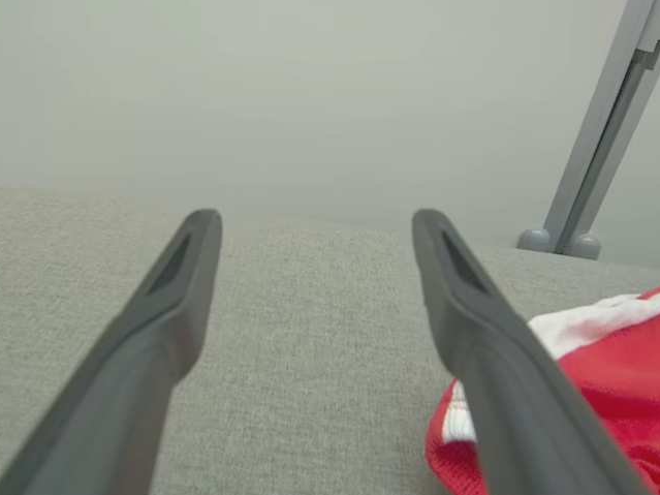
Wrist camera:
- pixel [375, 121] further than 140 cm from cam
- no
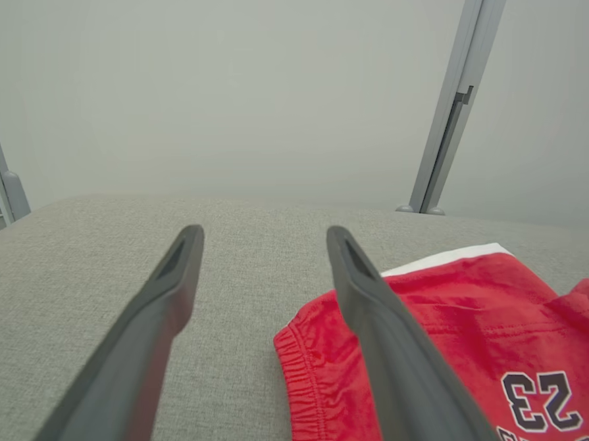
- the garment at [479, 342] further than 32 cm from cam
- no
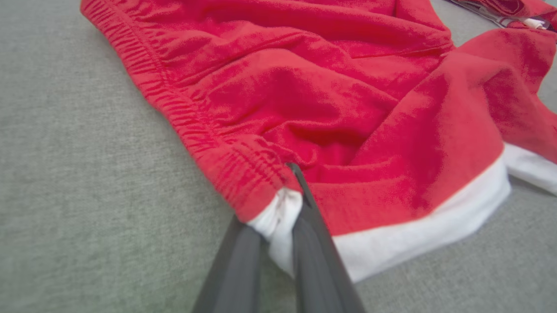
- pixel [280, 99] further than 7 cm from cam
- yes
